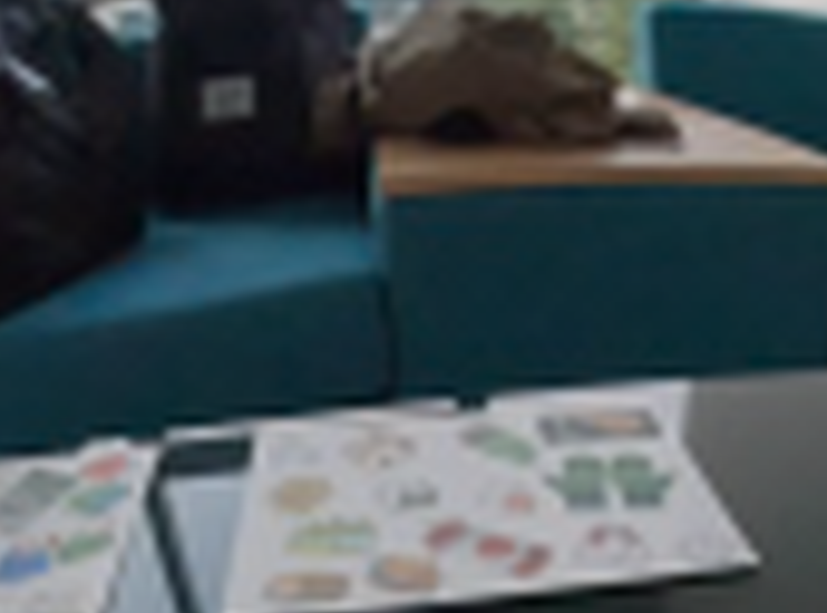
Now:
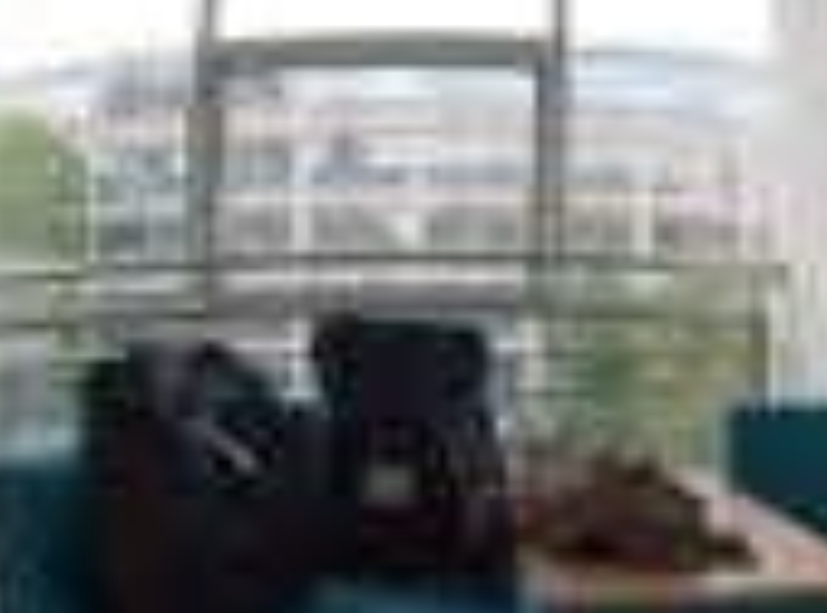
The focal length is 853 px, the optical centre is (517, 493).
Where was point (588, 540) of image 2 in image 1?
[455, 115]
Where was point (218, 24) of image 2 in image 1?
out of view
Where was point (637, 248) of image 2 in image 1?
out of view
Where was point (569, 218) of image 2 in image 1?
out of view
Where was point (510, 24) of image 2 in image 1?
out of view
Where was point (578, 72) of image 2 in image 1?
out of view
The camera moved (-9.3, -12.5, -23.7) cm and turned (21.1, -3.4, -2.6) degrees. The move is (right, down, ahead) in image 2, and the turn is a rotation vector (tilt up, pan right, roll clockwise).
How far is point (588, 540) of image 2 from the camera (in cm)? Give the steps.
Same point in image 1: (455, 115)
Lens distortion: too large to triangulate
Estimated depth ≈ 111.9 cm
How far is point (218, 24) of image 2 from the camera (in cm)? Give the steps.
Same point in image 1: out of view, so can't triangulate
Estimated depth ≈ 276.5 cm
